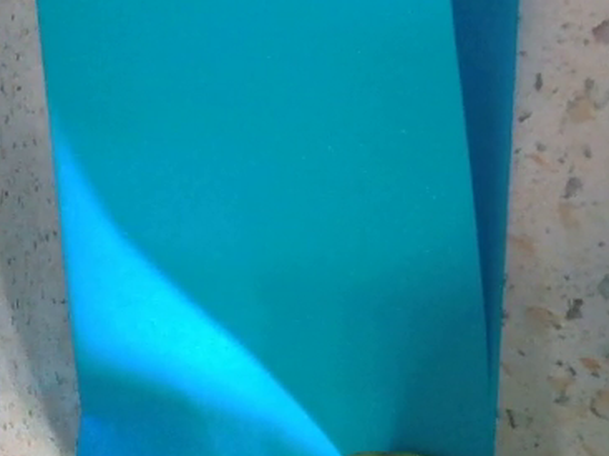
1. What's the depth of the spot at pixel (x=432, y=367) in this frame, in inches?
Roughly 3.3 inches.
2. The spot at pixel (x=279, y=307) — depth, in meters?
Roughly 0.105 meters.
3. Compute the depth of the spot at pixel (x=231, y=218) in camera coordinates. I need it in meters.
Roughly 0.111 meters.
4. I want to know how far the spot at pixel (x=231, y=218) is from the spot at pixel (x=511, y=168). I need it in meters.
Roughly 0.051 meters.
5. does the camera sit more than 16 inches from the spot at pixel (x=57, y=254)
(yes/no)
No.
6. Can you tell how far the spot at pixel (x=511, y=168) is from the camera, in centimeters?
Roughly 7.5 centimeters.
